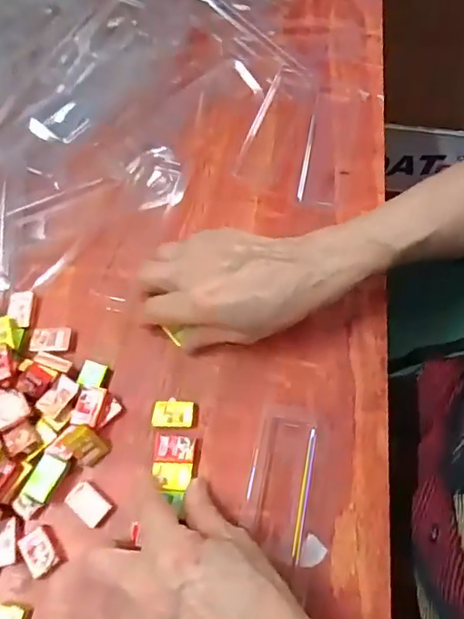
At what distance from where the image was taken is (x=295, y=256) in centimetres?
34.0

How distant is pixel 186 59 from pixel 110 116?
9.3 centimetres

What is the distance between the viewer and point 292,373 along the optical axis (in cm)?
39.0

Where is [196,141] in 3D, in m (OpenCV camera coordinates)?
(-0.029, -0.144, 0.462)

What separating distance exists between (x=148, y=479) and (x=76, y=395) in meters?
0.073

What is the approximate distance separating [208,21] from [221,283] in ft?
0.921

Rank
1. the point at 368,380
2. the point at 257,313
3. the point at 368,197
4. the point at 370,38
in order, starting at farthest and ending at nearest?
1. the point at 370,38
2. the point at 368,197
3. the point at 368,380
4. the point at 257,313

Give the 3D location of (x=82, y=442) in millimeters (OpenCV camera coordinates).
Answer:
(-91, 81, 365)

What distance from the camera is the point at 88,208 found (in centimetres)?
44.0

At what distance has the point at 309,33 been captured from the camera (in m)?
0.496

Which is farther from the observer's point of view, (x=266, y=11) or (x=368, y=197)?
(x=266, y=11)

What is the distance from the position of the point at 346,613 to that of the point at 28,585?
18.9 cm

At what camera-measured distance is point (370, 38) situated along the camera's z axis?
19.42 inches

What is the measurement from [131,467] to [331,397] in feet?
0.458

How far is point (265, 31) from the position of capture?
1.610 feet

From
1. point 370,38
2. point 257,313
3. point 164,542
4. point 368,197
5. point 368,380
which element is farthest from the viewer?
point 370,38

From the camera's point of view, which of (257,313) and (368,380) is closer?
(257,313)

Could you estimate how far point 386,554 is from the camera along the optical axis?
1.124 ft

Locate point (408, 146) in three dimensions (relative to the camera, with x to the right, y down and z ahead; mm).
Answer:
(278, -258, 811)

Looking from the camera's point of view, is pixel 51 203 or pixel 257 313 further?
pixel 51 203

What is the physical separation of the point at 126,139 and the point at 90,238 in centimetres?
8.5

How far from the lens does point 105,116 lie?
17.74 inches

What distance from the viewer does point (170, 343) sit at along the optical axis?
39.9cm
